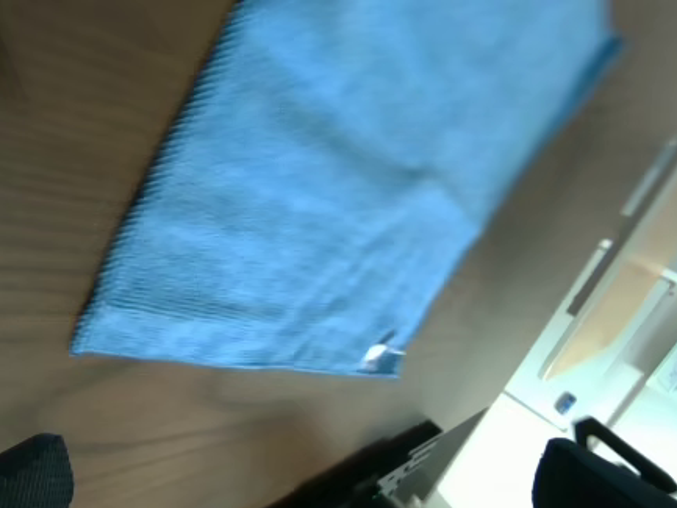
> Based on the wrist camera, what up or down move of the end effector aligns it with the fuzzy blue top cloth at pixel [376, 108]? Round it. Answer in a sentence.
Viewed through the wrist-mounted camera, the fuzzy blue top cloth at pixel [376, 108] is displaced vertically from the gripper's boresight by 4 centimeters up.
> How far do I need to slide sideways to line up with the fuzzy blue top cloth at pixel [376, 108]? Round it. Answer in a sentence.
I need to move sideways to line up with the fuzzy blue top cloth at pixel [376, 108], and the move is 4 centimeters right.
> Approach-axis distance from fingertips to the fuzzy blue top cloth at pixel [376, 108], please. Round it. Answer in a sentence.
To be level with the fuzzy blue top cloth at pixel [376, 108], the gripper must still advance 18 centimeters.
